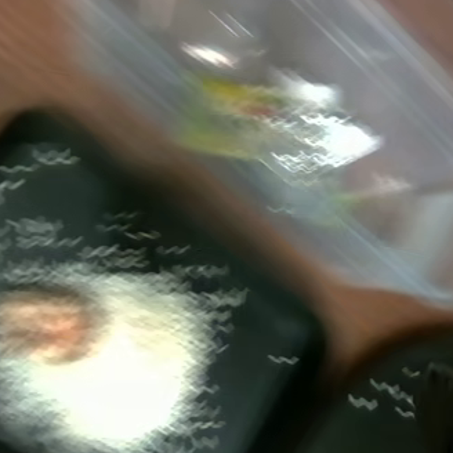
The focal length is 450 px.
### What is the lateral distance, with direction, from the gripper tips to the black tray at pixel (47, 180), in cm? Return JSON. Count right as positive.
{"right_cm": -10.8}

### How far in front of the end effector tip, along its axis, is the black tray at pixel (47, 180), in cm? Return JSON.
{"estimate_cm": 21.8}

